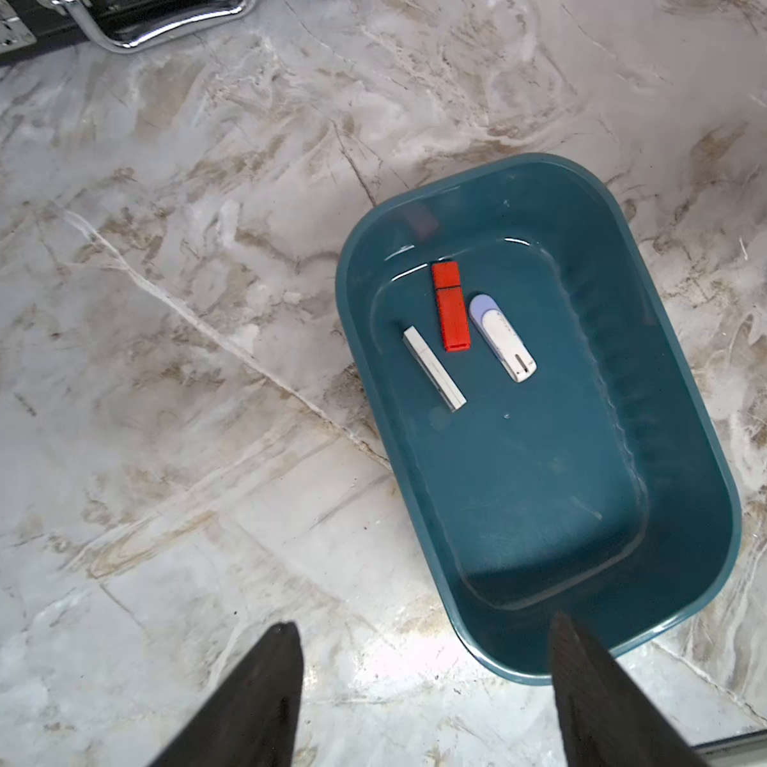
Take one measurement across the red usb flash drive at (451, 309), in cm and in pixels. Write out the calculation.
Physical span ≈ 5.4 cm
Opposite edges: (444, 261), (458, 350)
Span in pixels = √((458 − 444)² + (350 − 261)²) = 90 px
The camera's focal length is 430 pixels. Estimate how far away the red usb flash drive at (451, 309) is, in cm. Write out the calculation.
Depth = focal length × physical span / span in pixels = 430 × 5.4 / 90 = 25.8 cm
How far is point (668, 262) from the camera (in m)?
0.307
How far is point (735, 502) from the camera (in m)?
0.223
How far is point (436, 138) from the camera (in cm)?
30.0
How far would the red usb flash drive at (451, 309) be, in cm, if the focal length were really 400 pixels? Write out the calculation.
Depth = focal length × physical span / span in pixels = 400 × 5.4 / 90 = 24.0 cm
